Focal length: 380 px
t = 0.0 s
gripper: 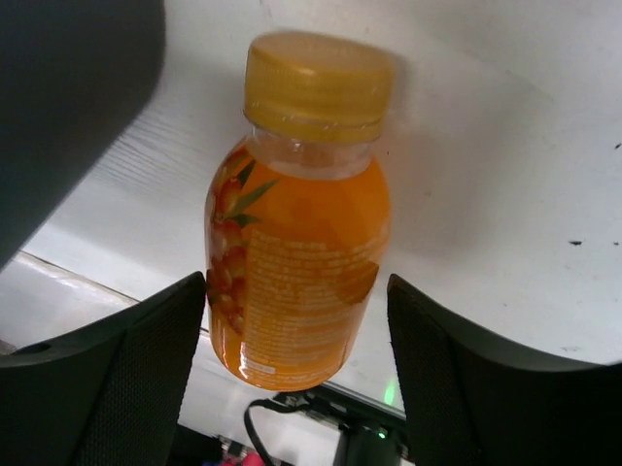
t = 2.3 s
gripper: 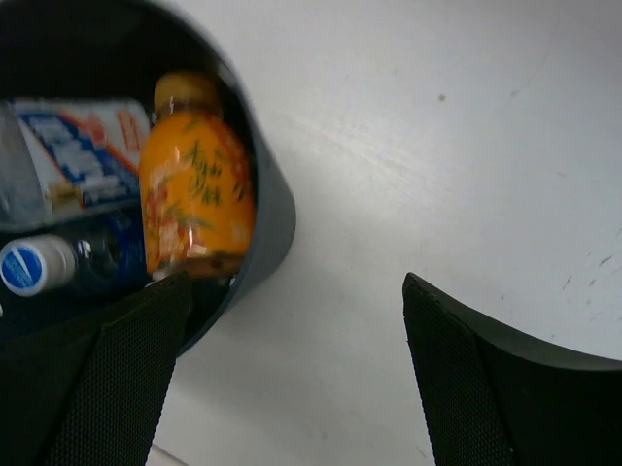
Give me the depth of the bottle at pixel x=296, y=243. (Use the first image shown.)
Maybe 10.5 cm.
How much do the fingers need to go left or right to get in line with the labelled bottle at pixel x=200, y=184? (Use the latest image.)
About 5.1 cm left.
